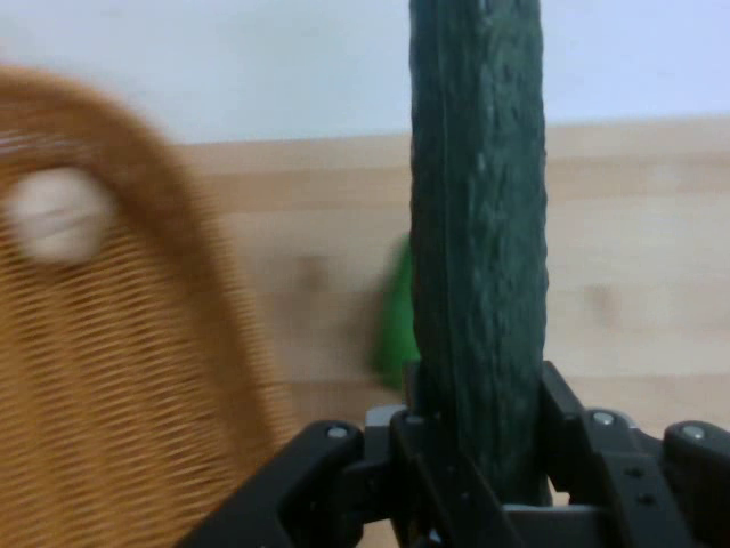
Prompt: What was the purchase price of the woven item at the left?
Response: The photo cannot show its price.

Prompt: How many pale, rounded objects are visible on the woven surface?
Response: One pale, rounded object is visible there.

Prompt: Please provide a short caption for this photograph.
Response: Black gripper holding a cucumber

Prompt: Taking depth into account, what's the distance between the cucumber at (479,240) and the pale bulb at (57,216)?
Response: 27 cm

Prompt: What distance is the point at (495,150) from the camera at?
Response: 14 cm

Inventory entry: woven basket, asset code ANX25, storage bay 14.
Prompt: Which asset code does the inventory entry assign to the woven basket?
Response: ANX25

Prompt: Depth of the point at (535,407) from the viewer?
Response: 15 cm

